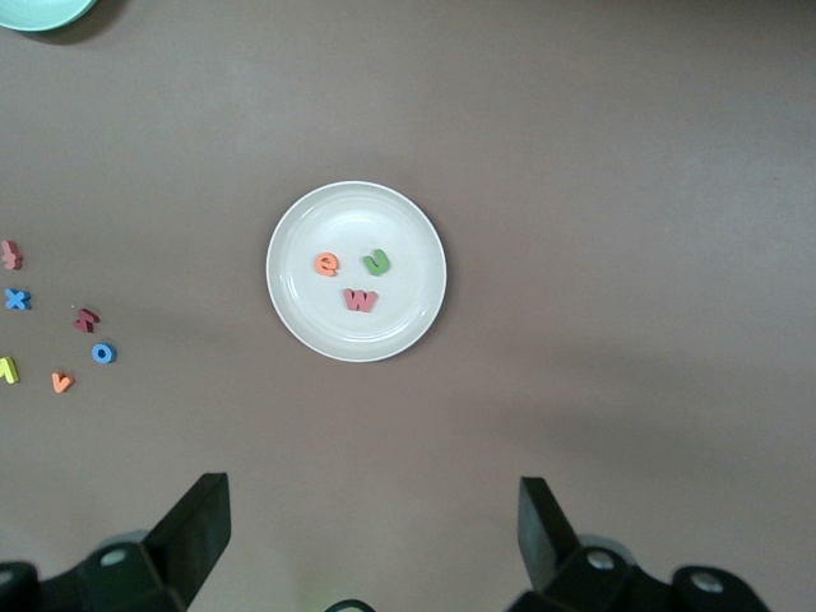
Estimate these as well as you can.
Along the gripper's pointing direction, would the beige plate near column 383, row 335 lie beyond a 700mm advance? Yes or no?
no
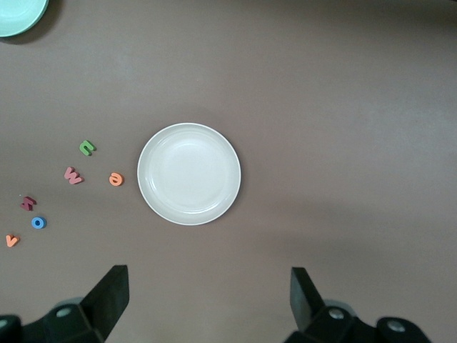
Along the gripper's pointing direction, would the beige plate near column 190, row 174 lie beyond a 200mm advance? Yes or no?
yes
